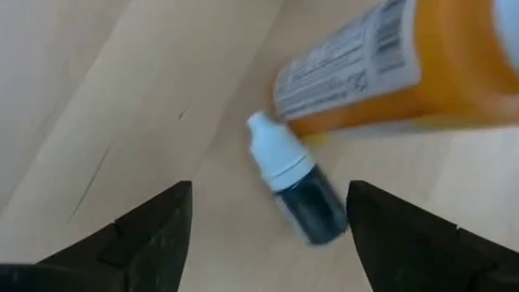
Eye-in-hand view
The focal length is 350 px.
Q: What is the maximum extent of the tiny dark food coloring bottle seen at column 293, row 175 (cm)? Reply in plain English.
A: Probably 5.0 cm.
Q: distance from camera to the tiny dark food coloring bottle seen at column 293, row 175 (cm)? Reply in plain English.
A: It's roughly 11.4 cm from the lens.
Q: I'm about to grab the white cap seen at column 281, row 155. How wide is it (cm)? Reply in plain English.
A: I'd estimate 1.5 cm.
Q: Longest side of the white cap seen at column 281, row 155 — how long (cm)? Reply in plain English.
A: I'd say 2.8 cm.
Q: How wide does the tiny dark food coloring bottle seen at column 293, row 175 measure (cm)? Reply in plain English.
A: Around 1.7 cm across.
